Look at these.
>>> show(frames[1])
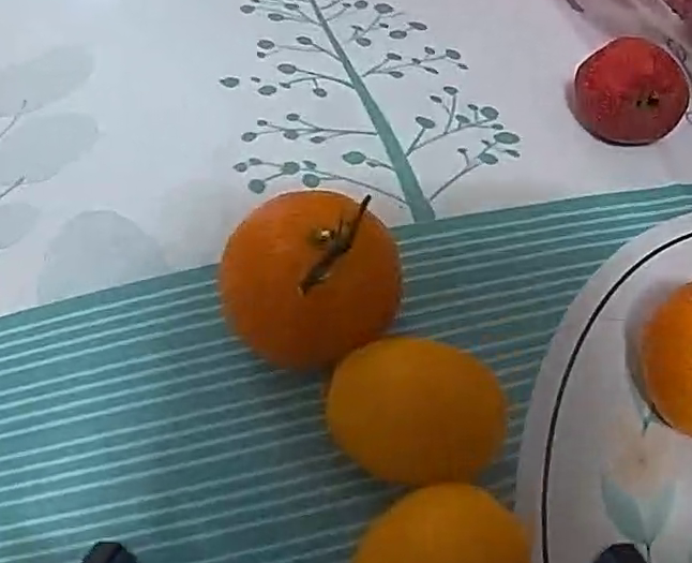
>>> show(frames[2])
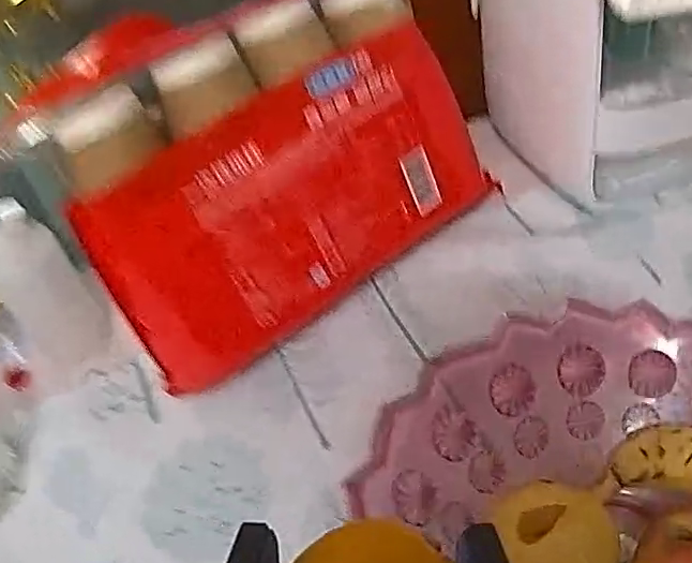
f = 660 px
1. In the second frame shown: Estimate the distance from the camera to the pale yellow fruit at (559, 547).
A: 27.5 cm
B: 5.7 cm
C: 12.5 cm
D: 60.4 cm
A
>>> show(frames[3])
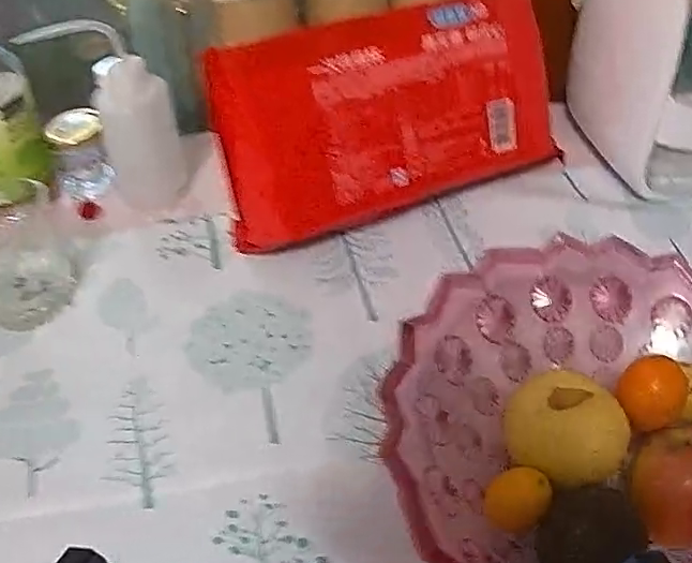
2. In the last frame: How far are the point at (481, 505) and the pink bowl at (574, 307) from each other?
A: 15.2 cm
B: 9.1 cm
A
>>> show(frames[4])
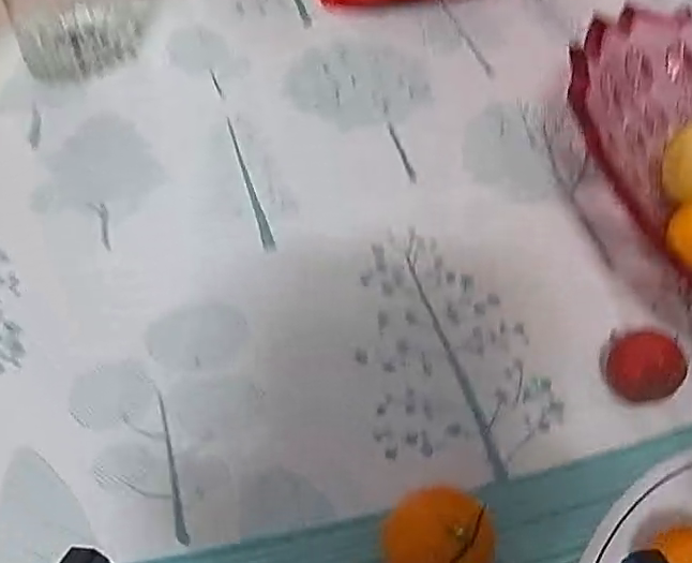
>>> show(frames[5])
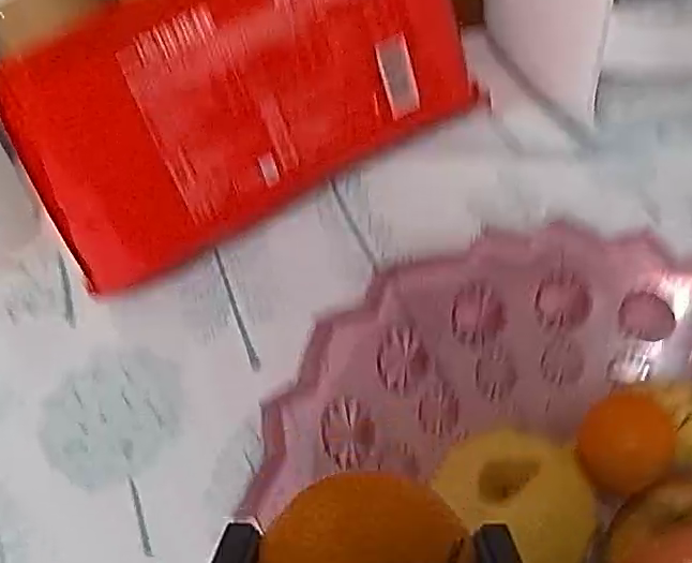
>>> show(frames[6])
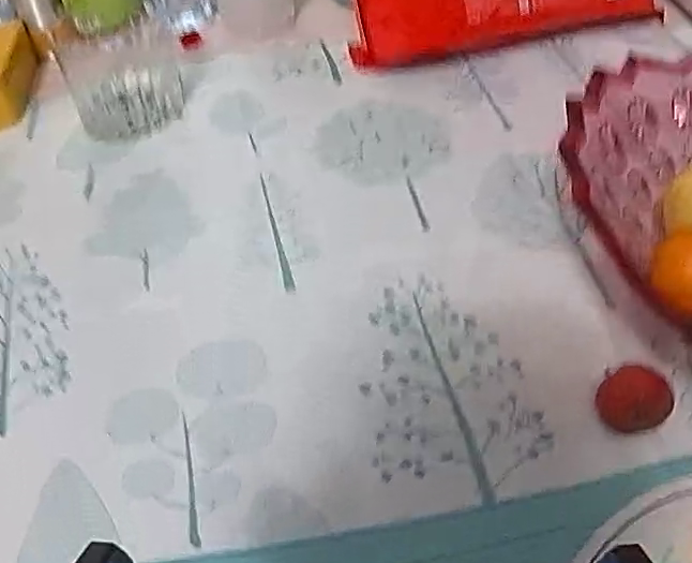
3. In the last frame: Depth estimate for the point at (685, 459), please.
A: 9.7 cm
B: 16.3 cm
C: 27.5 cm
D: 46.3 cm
C
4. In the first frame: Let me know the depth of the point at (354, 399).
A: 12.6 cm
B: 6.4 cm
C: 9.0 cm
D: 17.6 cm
A
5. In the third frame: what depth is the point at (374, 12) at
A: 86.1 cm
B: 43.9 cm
B
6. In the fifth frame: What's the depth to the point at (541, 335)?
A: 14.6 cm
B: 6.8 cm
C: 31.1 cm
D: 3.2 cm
C
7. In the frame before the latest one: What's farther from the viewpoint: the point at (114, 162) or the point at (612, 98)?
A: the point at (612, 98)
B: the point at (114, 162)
A
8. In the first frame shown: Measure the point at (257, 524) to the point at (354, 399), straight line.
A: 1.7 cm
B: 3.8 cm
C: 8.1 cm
B
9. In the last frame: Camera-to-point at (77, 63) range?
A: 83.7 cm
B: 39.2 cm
B
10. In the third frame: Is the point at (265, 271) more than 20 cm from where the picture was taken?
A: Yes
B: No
A
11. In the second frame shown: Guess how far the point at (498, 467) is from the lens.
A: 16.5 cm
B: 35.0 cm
B
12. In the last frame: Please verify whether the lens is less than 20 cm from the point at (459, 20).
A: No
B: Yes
A
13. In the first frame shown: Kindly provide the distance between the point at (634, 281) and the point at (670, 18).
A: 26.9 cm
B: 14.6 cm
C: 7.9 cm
B
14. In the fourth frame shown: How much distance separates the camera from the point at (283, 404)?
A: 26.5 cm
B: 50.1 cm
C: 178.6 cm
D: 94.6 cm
A
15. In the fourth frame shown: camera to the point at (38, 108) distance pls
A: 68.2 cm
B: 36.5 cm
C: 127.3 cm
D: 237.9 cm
B
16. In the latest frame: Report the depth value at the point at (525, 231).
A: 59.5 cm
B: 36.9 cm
B
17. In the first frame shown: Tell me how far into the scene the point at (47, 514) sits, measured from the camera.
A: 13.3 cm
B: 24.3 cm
A
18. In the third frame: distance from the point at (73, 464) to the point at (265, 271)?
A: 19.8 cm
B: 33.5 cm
A
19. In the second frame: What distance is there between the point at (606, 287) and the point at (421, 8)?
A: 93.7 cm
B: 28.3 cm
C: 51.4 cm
B
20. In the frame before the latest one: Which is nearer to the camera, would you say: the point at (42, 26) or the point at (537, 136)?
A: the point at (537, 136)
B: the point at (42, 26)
B
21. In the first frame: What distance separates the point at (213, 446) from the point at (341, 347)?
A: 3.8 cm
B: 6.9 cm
A
